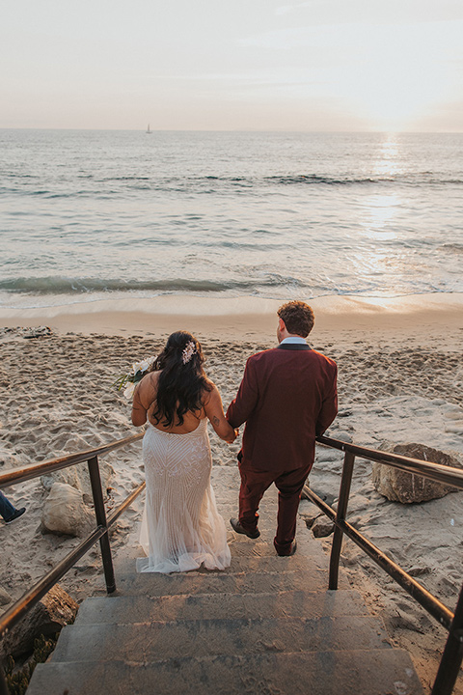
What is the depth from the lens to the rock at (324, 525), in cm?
361.9
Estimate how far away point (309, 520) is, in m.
3.799
